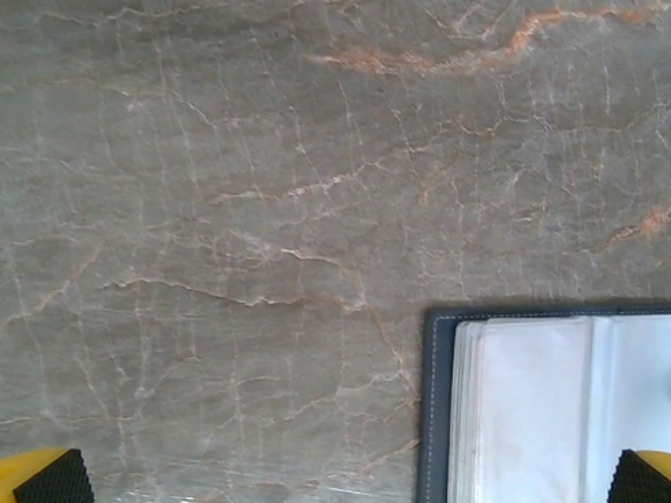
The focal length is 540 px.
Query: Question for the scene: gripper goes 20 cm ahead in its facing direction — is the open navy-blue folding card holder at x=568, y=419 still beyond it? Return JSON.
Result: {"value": false}
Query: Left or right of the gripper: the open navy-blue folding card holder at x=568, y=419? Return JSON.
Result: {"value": "right"}
